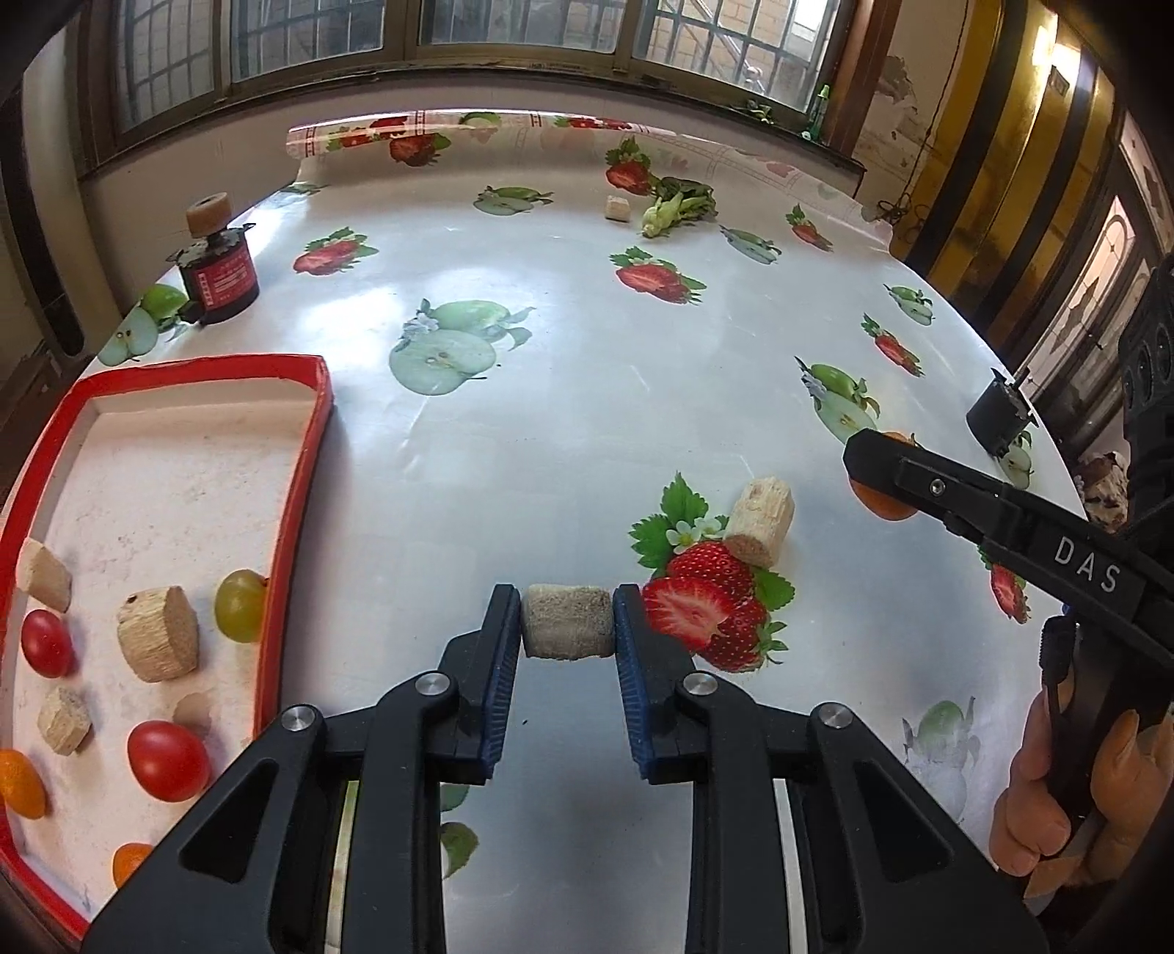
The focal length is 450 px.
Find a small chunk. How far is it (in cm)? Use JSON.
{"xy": [615, 208], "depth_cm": 38.4}
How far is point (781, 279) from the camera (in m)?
0.383
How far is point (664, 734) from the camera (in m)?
0.071
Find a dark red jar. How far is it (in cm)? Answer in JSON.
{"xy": [221, 276], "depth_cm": 22.3}
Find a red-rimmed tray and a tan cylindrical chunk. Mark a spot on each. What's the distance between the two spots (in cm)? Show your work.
Red-rimmed tray: at (294, 514), depth ~ 15.0 cm
Tan cylindrical chunk: at (569, 628), depth ~ 11.0 cm
Offset across the image ~ 10.7 cm
Depth offset = 15.0 - 11.0 = 4.0 cm
Distance = sqrt(offset across the image**2 + depth offset**2) = sqrt(10.7**2 + 4.0**2) = 11.4 cm
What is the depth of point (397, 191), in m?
0.399
